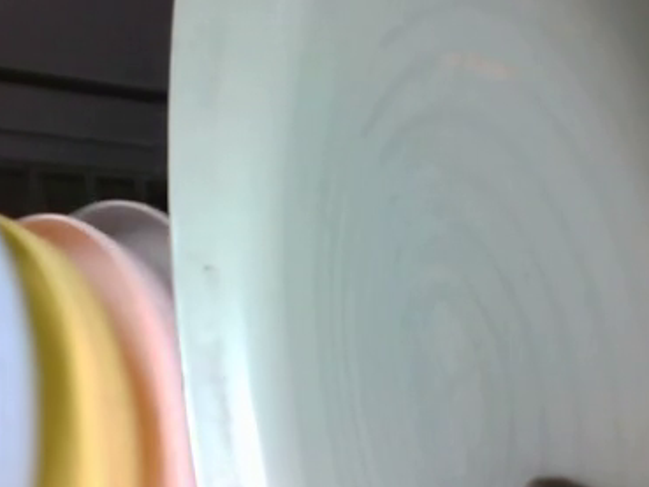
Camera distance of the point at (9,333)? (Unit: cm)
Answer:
30.5 cm
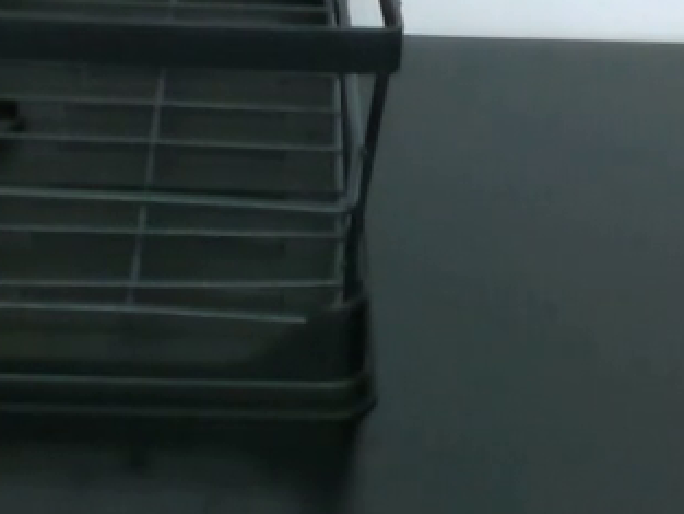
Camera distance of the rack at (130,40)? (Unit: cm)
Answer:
34.9 cm
